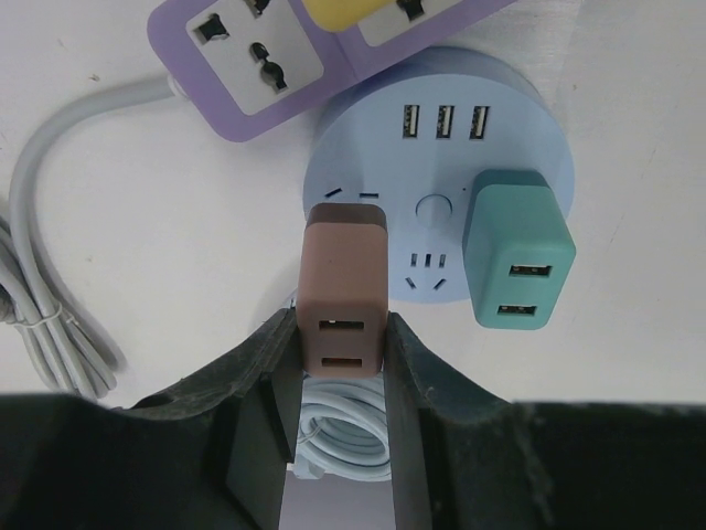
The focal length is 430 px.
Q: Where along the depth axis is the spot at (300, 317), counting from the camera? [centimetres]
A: Approximately 12 cm.
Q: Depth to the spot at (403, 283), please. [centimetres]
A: Around 21 cm.
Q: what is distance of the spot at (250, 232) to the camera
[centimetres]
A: I'd estimate 23 cm.
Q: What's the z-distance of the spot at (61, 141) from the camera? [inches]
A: I'd say 8 in.
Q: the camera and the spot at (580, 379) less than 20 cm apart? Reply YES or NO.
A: NO
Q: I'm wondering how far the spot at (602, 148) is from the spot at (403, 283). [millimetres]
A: Around 104 mm.
